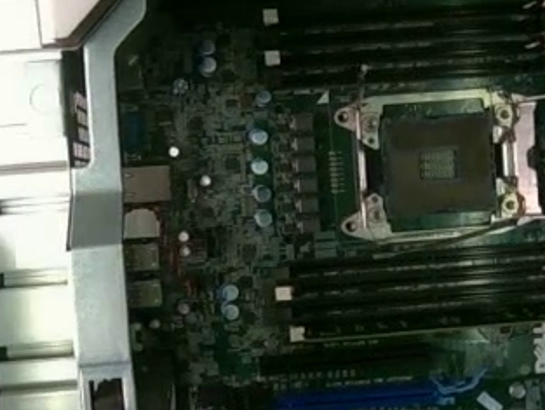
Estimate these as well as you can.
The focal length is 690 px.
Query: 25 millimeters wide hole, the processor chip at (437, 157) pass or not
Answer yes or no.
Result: no
